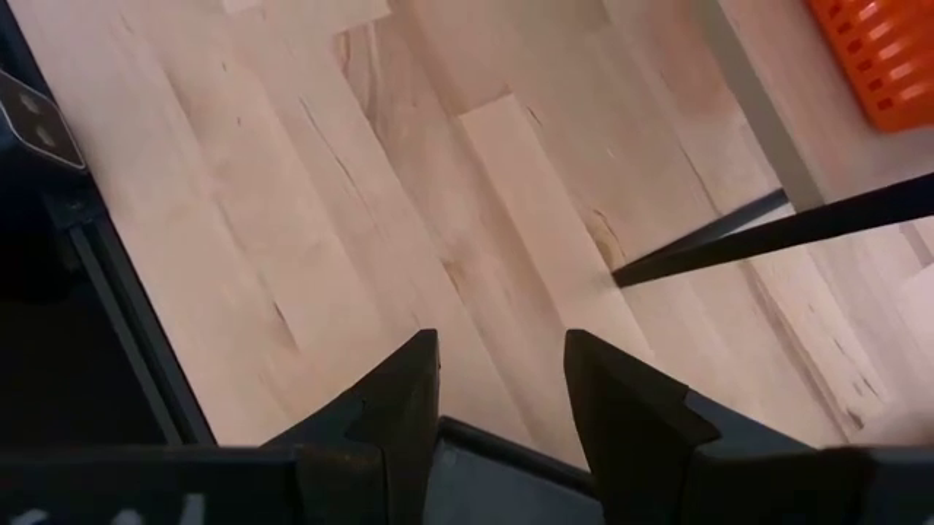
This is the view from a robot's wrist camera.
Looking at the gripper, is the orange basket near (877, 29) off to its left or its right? right
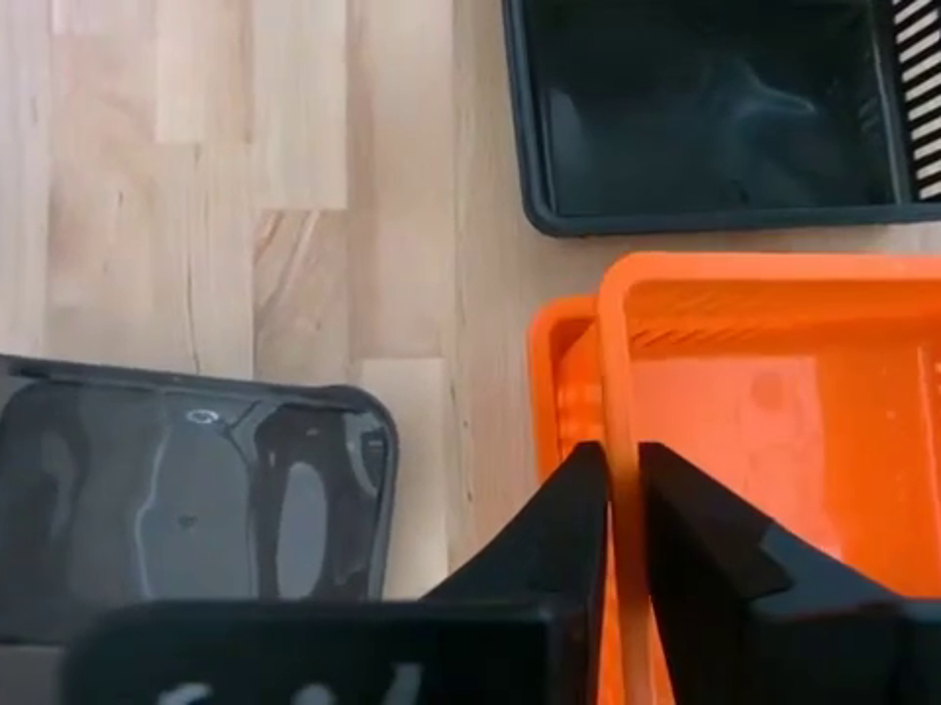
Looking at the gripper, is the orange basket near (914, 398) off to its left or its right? right
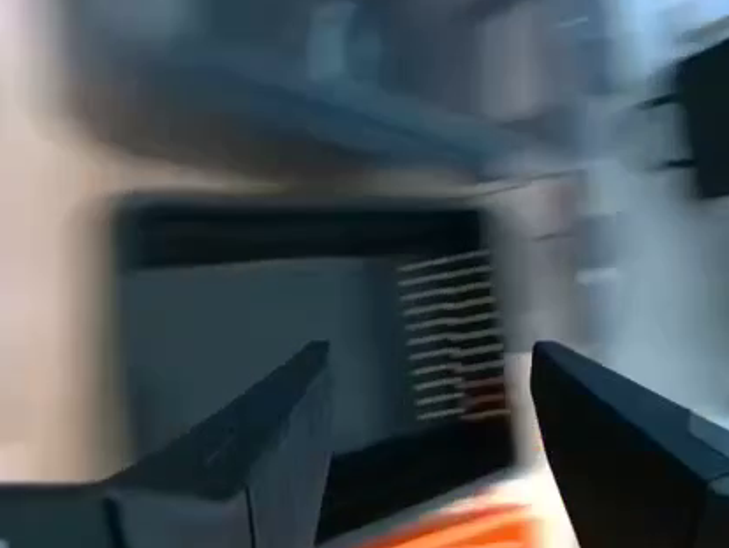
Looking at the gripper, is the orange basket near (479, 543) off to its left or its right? right
